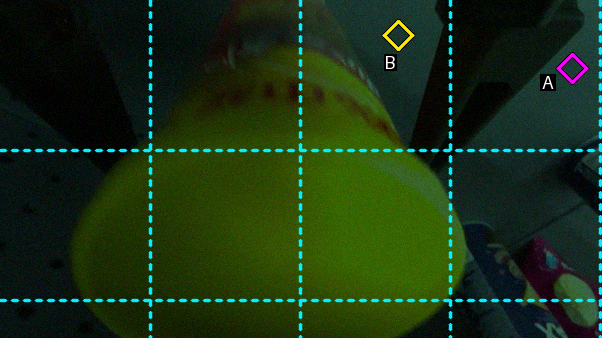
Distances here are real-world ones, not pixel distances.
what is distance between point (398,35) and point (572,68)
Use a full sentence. As the crow flies, point (398,35) to point (572,68) is 14.3 centimetres.
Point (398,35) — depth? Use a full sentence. Point (398,35) is at a depth of 24.2 centimetres.
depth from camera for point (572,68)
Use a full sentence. Seen from the camera, point (572,68) lies at a depth of 26.0 centimetres.
